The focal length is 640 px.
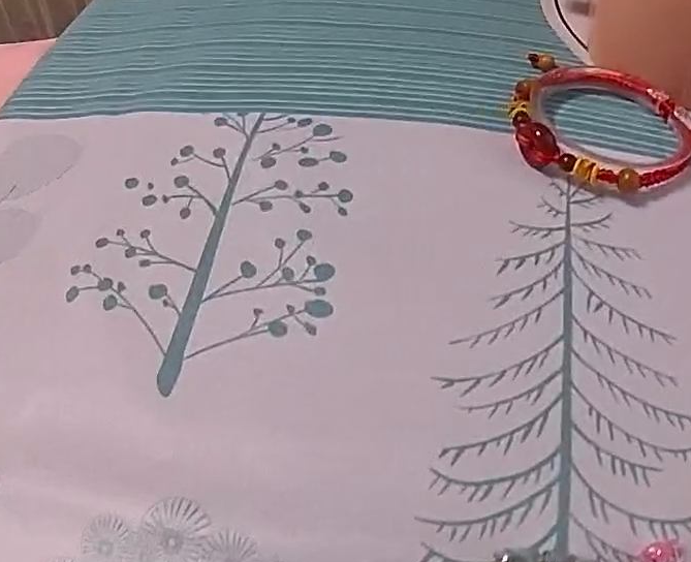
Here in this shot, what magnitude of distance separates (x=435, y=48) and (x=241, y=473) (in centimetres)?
17.3

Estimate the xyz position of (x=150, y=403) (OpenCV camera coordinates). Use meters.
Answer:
(-0.051, 0.028, 0.155)

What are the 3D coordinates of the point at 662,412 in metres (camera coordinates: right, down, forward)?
(0.076, 0.031, 0.137)

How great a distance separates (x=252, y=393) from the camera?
153 millimetres

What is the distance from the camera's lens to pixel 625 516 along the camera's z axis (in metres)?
0.12

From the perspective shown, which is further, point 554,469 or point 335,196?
point 335,196

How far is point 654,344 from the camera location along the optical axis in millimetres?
149

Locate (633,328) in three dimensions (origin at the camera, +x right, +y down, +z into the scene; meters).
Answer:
(0.074, 0.011, 0.152)

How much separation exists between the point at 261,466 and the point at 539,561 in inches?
2.61

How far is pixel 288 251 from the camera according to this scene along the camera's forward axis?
179 millimetres

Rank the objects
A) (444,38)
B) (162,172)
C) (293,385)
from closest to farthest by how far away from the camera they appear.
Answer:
1. (293,385)
2. (162,172)
3. (444,38)

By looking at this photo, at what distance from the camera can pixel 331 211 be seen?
18.6cm

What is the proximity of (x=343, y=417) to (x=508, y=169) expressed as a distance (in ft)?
0.31

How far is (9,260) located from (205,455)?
4.23 inches

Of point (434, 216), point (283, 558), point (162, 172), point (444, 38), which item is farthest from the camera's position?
point (444, 38)

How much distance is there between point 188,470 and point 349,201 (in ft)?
0.29

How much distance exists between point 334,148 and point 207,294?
0.06 m

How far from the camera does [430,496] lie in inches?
5.22

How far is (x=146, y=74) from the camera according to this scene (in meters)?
0.25

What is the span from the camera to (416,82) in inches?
8.73

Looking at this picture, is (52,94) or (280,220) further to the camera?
(52,94)

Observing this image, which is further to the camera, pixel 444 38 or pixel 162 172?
pixel 444 38

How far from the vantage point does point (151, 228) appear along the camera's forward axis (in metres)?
0.19
